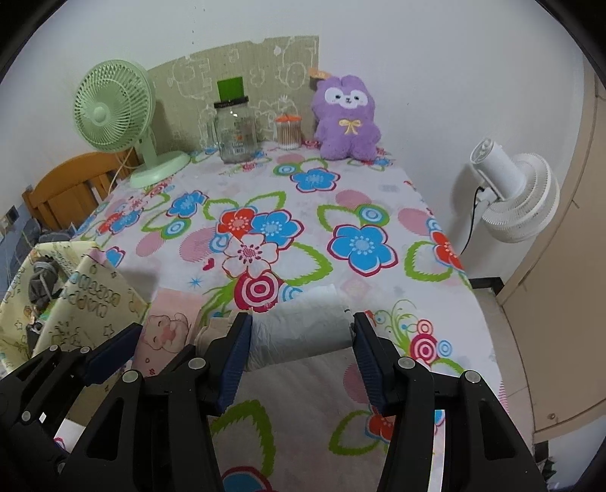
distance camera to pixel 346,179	38.0 cm
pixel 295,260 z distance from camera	25.4 cm
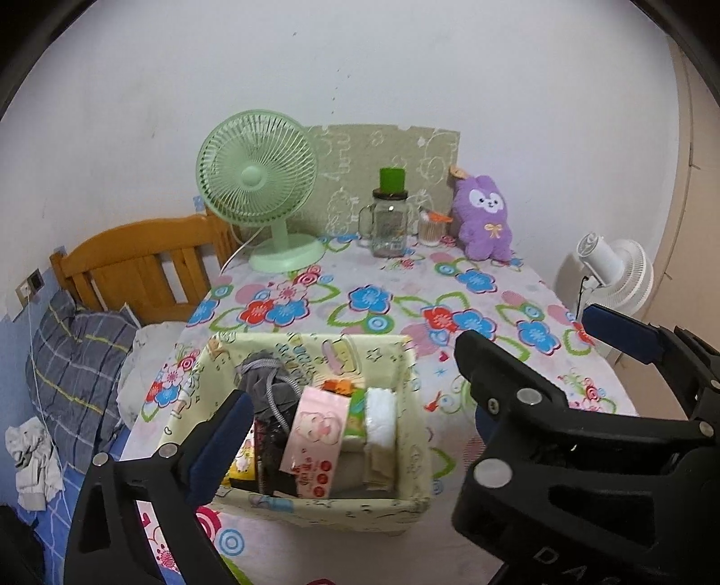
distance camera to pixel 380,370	26.3 cm
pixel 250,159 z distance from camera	36.4 cm
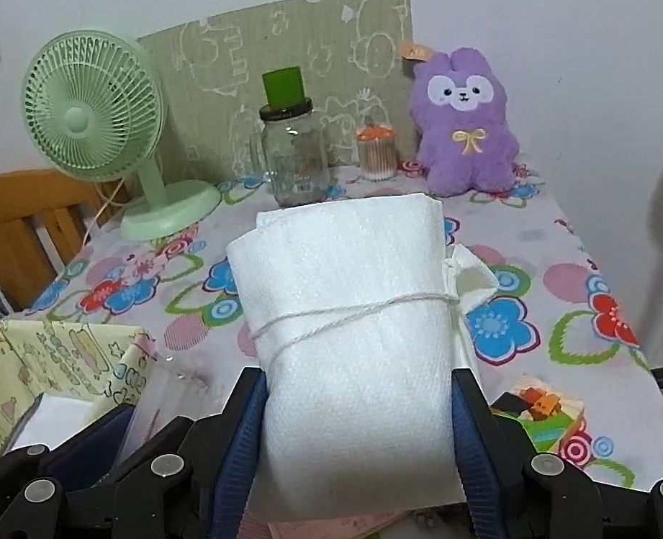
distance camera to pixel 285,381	10.7 cm
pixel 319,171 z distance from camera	59.5 cm
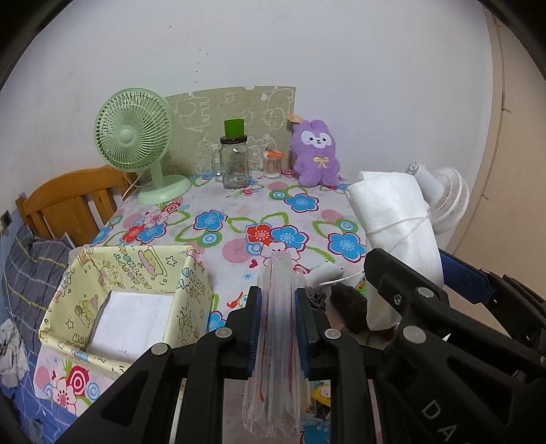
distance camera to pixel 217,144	61.2 cm
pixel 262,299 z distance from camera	11.1 cm
